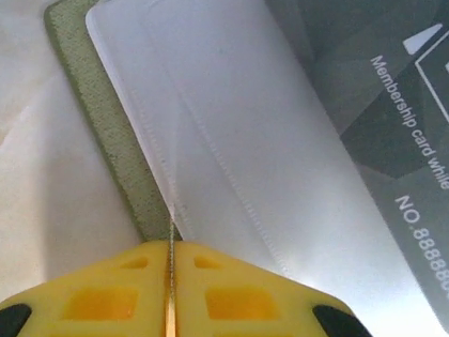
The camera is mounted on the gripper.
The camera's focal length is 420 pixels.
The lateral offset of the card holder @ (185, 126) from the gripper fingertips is 0.3 cm to the right.
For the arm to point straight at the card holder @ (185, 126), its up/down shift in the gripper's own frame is 2.5 cm up.
